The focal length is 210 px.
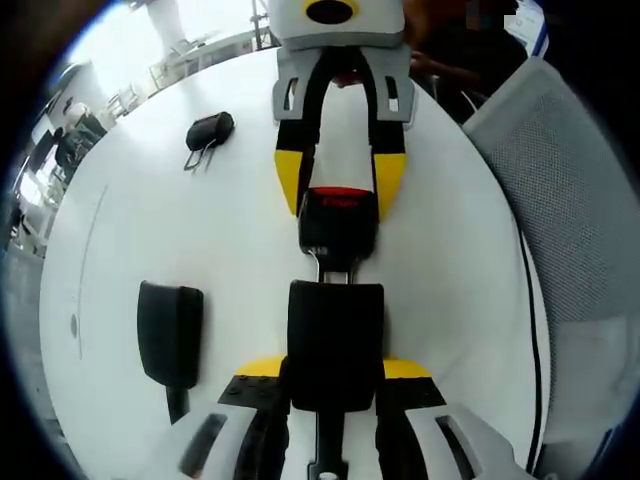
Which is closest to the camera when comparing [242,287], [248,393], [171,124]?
[248,393]

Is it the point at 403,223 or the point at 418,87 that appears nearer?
the point at 403,223

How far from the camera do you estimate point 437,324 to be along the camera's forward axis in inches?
4.94

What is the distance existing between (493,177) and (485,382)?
205mm

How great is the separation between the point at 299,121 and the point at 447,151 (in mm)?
158

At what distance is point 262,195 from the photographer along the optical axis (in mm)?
161

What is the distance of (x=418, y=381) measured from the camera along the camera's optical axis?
0.073 metres

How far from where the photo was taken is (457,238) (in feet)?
0.480

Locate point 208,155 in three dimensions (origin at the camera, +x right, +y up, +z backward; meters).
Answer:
(-0.131, 0.109, -0.183)

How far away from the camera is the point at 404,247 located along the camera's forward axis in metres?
0.144

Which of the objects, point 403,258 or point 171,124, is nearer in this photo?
point 403,258

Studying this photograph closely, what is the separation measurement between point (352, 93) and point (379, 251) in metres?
0.223

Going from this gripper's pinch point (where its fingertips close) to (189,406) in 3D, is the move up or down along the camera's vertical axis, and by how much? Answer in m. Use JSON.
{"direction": "down", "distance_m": 0.057}

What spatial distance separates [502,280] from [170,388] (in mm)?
276

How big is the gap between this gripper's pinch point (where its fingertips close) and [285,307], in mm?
44

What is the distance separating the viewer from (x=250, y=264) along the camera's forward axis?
14.1 cm

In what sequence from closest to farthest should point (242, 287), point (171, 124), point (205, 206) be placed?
1. point (242, 287)
2. point (205, 206)
3. point (171, 124)

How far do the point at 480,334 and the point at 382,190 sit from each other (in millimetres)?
128

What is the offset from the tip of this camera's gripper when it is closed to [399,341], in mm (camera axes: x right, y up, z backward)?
(41, 4, -8)

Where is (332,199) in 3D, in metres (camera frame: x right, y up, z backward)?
(0.002, 0.035, -0.129)

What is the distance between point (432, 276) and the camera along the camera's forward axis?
13.7 cm

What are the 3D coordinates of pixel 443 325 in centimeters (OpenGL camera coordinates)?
(7.8, -4.8, -12.5)

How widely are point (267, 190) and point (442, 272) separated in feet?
0.492

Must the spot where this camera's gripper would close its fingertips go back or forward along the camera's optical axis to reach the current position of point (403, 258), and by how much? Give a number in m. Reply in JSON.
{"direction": "forward", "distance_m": 0.026}

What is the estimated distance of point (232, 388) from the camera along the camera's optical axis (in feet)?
0.218

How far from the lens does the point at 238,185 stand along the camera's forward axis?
166mm

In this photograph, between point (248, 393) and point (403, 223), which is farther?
point (403, 223)
